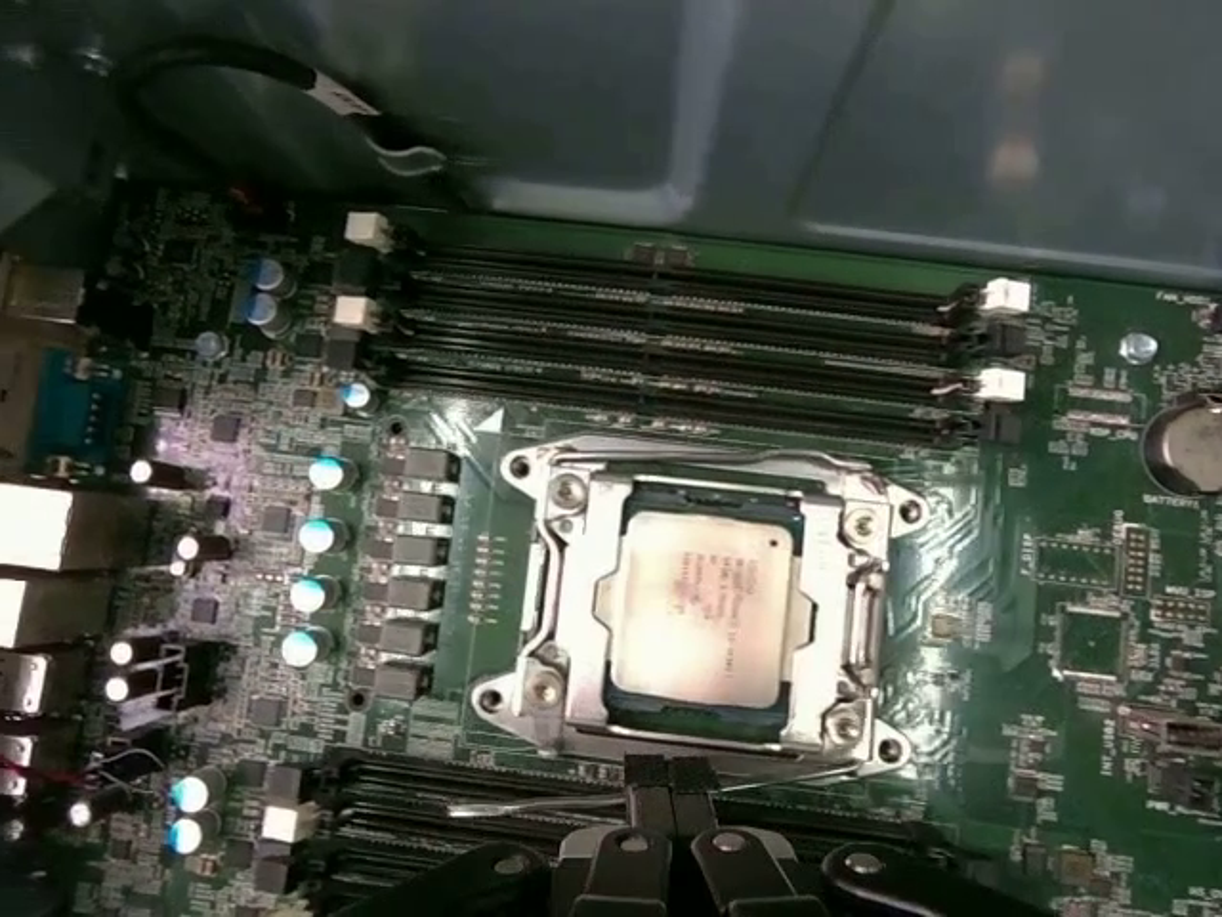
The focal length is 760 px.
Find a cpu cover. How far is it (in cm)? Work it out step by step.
Position in the image: (569, 572)
Edge pixels: (689, 743), (711, 452)
Apparent span = sqrt((711 - 689)**2 + (743 - 452)**2) = 292 px
Actual span ~ 6.8 cm
Distance = focal length * actual span / apparent span = 760 * 6.8 / 292 = 17.7 cm
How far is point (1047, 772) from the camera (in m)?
0.175
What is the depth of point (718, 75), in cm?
12.8
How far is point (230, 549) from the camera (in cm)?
18.4
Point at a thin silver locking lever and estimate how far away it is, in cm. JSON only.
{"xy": [539, 805], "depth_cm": 17.4}
